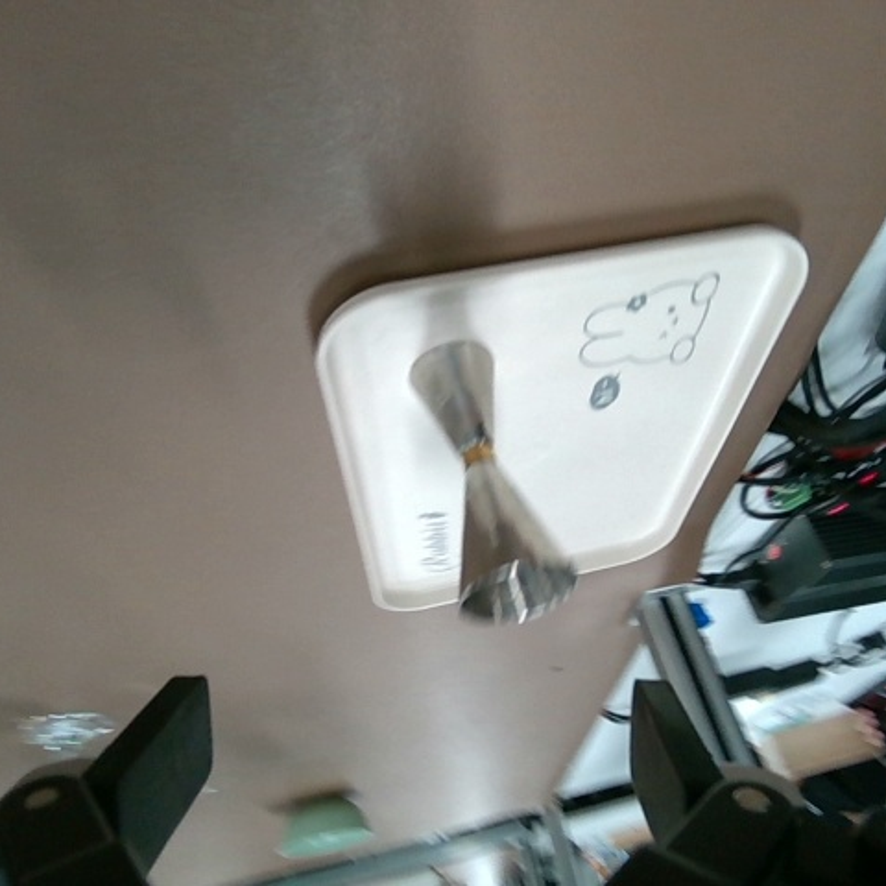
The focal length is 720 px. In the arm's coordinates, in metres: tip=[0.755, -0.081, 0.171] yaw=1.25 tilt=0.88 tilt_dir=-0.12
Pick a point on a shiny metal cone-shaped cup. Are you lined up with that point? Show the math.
Shiny metal cone-shaped cup: pixel (515, 573)
Where the gripper would land, going straight down: (318, 247)
Offset right in the image ≈ 0.045 m
Offset up in the image ≈ -0.067 m
Image right, in the arm's axes = (cos(yaw), sin(yaw)) = (cos(1.25), sin(1.25)) = (0.315, 0.949)
Image up, in the arm's axes = (-sin(yaw), cos(yaw)) = (-0.949, 0.315)
Move = offset right × image right + offset up × image up = 0.045 × (0.315, 0.949) + (-0.067) × (-0.949, 0.315) = (0.078, 0.022) m
Goal = tip + move = (0.755, -0.081) + (0.078, 0.022) = (0.833, -0.059) m
Length of the move = √(0.078² + 0.022²) = 0.081 m
Lined up (within 0.02 m)? 0.081 ≥ 0.02, so no
